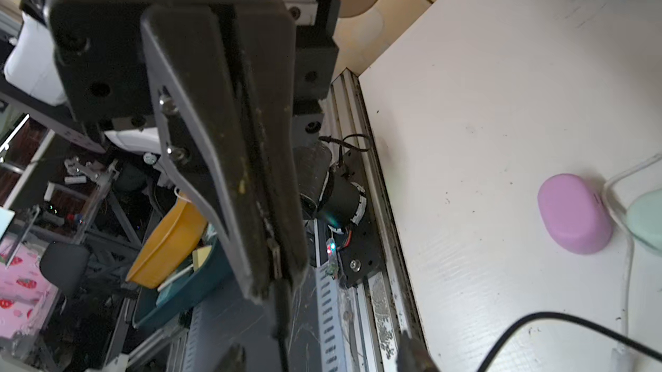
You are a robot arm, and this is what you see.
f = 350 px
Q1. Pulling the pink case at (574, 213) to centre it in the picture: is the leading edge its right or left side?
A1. left

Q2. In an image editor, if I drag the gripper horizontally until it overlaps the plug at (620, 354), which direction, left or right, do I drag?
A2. right

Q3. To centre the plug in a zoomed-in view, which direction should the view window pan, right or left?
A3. right

